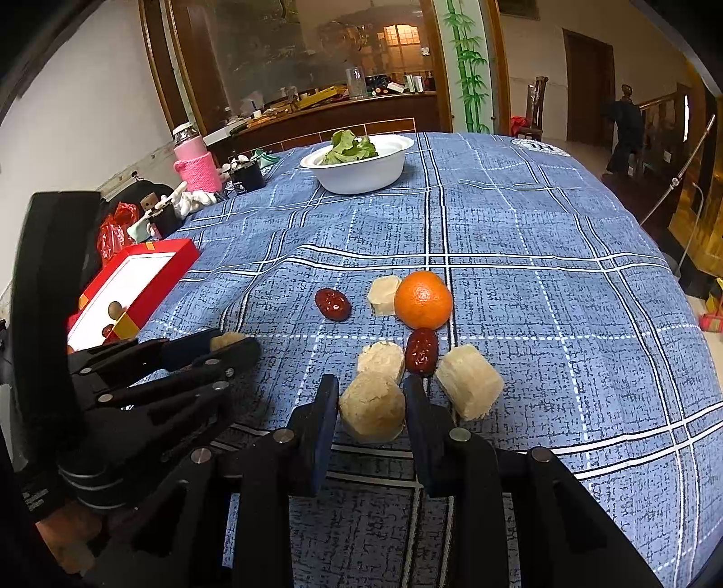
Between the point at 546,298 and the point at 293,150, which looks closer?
the point at 546,298

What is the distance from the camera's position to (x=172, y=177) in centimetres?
135.5

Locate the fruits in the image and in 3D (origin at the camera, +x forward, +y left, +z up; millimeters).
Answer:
[422, 353], at (141, -27, -22)

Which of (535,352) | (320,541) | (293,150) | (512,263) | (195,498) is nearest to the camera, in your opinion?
(195,498)

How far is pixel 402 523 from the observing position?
0.10 meters

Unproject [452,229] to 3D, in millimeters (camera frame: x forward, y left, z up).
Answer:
(238, -75, 74)

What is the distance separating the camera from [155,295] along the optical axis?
0.790 ft

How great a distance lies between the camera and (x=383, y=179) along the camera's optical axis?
1.021 ft

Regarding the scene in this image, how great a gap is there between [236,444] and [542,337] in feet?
0.63

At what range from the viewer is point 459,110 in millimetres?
947

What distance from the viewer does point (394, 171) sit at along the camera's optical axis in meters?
0.31

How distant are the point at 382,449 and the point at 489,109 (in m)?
1.35

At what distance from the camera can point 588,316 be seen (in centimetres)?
14.7

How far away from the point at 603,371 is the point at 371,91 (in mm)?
1274

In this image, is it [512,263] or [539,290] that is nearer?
[539,290]

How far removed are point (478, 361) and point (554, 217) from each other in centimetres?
20.9

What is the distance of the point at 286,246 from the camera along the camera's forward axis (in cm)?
24.8

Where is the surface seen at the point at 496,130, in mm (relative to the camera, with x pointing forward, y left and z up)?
(947, -563, 803)
